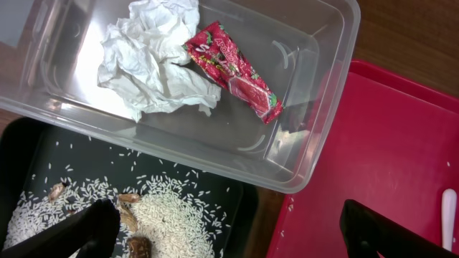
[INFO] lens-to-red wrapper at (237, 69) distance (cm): 27.6
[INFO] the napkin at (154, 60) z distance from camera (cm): 23.9
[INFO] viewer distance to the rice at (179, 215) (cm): 28.5
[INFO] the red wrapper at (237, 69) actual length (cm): 13.5
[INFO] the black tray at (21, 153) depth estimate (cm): 25.2
